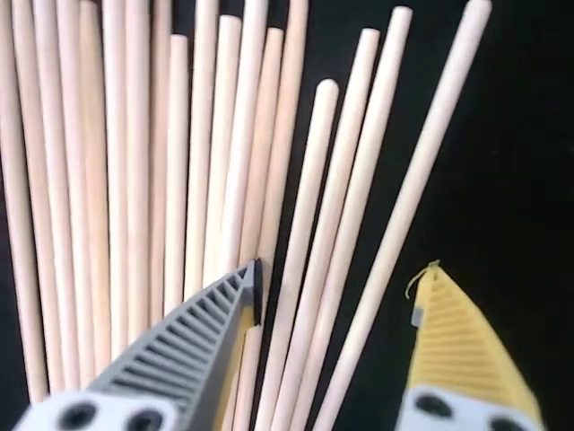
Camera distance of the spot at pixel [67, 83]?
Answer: About 12.8 cm
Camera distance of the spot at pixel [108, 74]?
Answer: About 12.5 cm
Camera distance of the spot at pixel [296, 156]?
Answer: About 12.7 cm
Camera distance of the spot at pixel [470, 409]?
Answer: About 7.1 cm
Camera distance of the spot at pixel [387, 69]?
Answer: About 11.2 cm
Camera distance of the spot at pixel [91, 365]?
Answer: About 16.8 cm
